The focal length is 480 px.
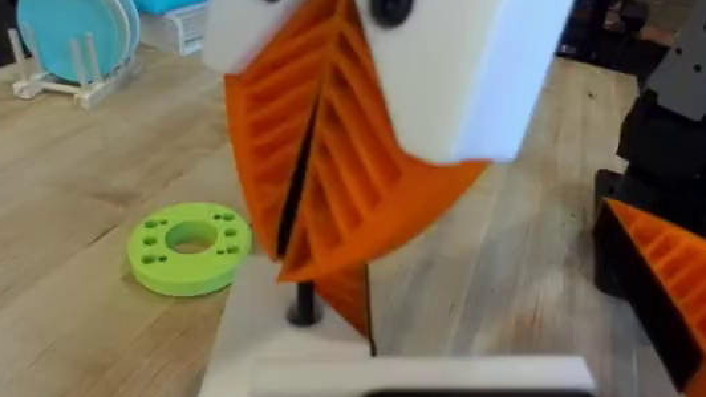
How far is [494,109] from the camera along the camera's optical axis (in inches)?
4.15

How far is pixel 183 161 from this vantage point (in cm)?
49.0

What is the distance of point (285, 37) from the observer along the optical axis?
14.2 centimetres

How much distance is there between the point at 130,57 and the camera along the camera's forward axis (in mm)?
613

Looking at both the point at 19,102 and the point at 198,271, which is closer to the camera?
the point at 198,271

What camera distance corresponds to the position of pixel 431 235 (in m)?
0.439

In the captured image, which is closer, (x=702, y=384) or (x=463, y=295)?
(x=702, y=384)

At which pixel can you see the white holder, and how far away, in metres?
(401, 377), 0.089 metres

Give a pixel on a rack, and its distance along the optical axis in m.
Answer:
(86, 98), 0.542 m

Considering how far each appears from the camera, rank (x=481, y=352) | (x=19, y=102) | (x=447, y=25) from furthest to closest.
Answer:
(x=19, y=102) → (x=481, y=352) → (x=447, y=25)

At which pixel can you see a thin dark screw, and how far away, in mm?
(303,307), 117 mm

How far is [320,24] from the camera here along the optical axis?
0.444 ft

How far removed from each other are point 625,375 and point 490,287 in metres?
0.112

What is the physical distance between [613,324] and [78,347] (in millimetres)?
387

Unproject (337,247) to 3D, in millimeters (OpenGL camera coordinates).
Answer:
(-4, -14, -135)

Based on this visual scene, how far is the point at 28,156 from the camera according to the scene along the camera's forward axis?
470 millimetres

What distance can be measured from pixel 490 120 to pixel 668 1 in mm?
2060

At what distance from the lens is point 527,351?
35.0 centimetres

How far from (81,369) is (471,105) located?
30.7 centimetres

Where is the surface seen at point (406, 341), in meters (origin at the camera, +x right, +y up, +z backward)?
(0.039, -0.102, -0.346)
